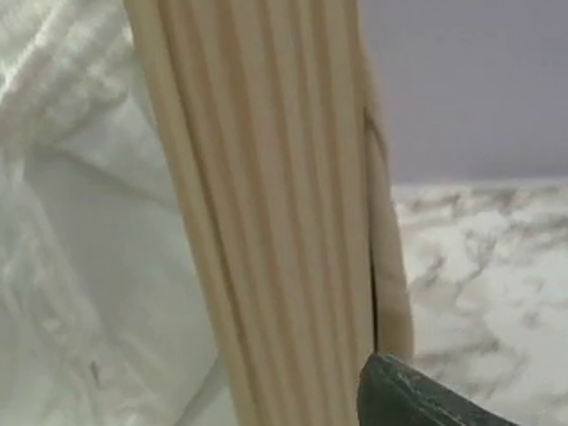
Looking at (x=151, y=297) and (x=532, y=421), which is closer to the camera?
(x=151, y=297)

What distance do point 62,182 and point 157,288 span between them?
0.099 m

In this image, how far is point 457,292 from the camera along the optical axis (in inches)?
27.98

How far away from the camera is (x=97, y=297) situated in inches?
17.47

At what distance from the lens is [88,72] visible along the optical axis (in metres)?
0.353

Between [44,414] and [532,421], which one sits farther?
[532,421]

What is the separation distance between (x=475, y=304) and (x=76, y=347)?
372mm

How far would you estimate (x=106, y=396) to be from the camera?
1.625 feet

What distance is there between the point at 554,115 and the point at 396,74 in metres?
0.149

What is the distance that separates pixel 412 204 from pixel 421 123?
0.262 feet

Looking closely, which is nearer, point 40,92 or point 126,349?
point 40,92

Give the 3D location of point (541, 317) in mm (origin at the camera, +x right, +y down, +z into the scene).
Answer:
(210, 88, 680)

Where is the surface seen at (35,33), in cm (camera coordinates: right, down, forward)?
(-11.5, -8.3, 35.2)

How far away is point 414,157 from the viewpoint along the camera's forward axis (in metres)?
0.799

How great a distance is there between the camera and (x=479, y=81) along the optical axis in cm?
73.5

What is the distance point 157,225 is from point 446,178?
0.450 meters

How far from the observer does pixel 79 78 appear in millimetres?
353

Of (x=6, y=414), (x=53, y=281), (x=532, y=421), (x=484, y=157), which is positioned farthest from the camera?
(x=484, y=157)

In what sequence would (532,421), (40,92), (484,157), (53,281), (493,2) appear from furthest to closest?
(484,157) → (493,2) → (532,421) → (53,281) → (40,92)

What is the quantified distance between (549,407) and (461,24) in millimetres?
319

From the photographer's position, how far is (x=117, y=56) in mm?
354

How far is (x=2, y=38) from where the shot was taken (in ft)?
1.152

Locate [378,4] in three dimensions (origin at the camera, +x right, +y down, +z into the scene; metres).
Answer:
(0.075, -0.173, 0.685)
